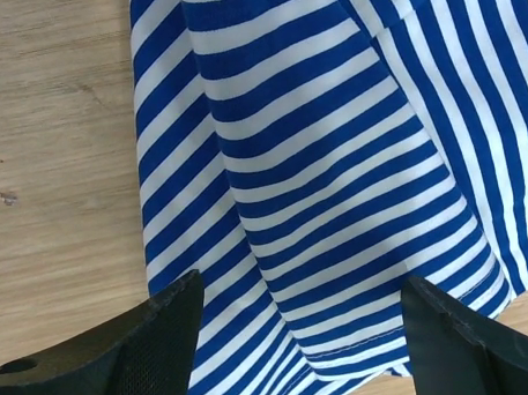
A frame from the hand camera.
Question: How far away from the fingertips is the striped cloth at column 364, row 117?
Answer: Approx. 56 millimeters.

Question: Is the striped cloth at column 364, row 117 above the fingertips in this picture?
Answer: Yes.

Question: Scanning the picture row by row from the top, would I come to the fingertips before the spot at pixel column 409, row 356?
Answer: Yes.

